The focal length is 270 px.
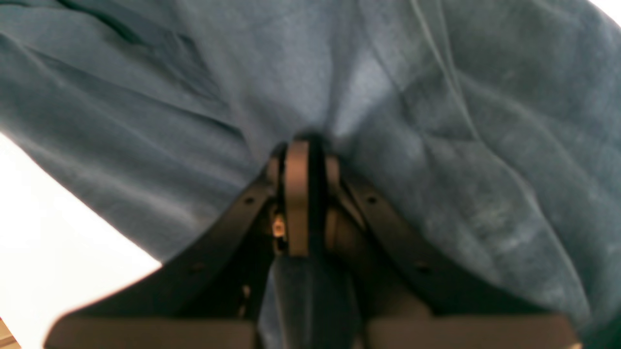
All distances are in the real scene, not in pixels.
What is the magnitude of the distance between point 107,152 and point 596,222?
22.2 centimetres

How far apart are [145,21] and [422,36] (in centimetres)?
12.4

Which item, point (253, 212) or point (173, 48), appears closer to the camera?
point (253, 212)

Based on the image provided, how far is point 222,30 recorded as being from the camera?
11.3 centimetres

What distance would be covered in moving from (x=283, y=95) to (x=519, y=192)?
0.105m

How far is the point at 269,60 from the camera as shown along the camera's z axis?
0.370ft

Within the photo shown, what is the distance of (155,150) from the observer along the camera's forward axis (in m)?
0.134

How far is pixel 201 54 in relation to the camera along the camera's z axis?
0.120m

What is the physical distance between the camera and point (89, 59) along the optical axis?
12.8 centimetres

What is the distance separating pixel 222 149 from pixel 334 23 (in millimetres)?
74

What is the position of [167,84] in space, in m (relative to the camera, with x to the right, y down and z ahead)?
(-0.068, -0.043, 0.125)

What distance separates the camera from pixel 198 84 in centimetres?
12.5

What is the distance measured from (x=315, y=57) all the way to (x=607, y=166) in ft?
0.418

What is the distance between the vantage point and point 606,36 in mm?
102

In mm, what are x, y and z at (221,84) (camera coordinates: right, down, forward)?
(-40, -41, 120)

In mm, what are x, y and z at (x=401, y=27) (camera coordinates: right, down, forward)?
(36, -58, 104)

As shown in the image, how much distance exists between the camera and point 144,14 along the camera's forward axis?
0.123 metres

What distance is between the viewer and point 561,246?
0.352 ft

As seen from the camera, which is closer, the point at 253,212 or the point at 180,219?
the point at 253,212
